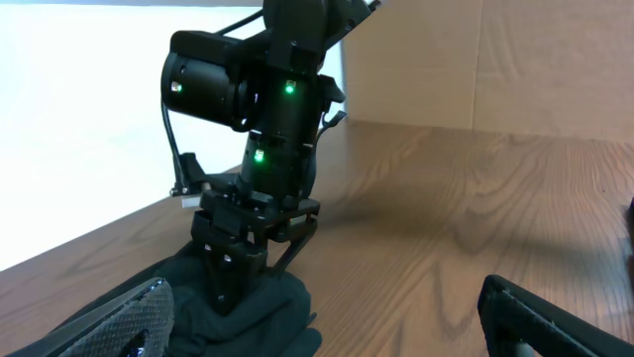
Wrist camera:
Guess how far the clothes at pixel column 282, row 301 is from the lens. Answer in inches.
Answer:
About 12.2 inches.
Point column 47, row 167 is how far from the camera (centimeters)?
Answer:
About 49.3 centimeters.
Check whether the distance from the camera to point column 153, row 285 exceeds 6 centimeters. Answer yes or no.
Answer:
Yes.
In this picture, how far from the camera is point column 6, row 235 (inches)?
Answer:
About 18.5 inches.
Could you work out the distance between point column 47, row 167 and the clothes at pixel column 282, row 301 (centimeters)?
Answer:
About 44.9 centimeters.
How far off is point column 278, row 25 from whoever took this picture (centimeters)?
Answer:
About 22.7 centimeters.
